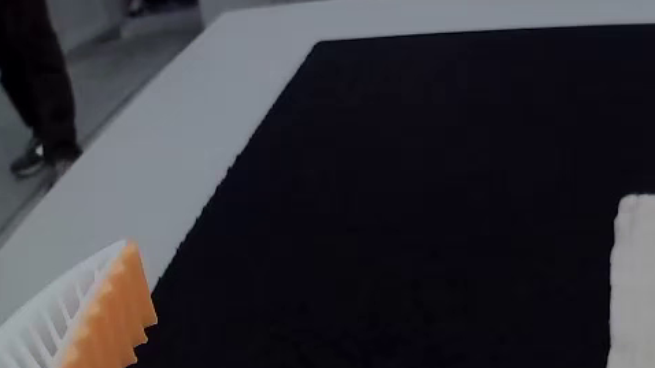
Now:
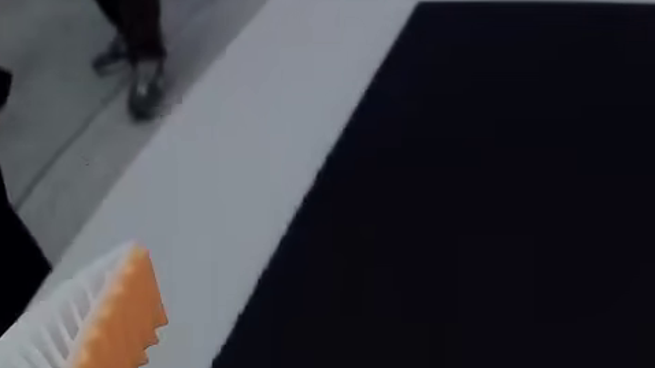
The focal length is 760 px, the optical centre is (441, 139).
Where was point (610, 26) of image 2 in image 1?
[498, 42]
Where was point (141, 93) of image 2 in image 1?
hidden
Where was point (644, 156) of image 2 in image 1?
[534, 127]
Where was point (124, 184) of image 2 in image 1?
[52, 189]
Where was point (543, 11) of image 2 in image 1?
[435, 37]
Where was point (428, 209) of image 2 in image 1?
[334, 179]
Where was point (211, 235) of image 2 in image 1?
[134, 218]
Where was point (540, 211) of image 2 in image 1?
[438, 171]
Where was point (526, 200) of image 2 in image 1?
[425, 165]
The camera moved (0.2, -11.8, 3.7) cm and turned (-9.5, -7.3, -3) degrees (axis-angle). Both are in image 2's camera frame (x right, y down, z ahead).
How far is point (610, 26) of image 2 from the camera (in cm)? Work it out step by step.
Match in image 1: (498, 42)
Lens distortion: small
Corrected for the turn = (498, 42) rotated by (9.5, 7.3, 3) degrees = (610, -87)
Parallax in y = -87 - 26 = -113 px
Pixels from centre = -87 - 139 = -226 px
Depth = (focal length * move down - pixels from centre * move ahead) / parallax = (760 * (-11.8) - (-226) * 3.7) / (-113) = (-8968 - (-836.2)) / (-113) = -8131.8 / (-113) = 72.0 cm
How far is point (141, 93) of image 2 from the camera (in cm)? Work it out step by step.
Match in image 1: hidden, so can't triangulate
Depth by eye ~ 214.8 cm
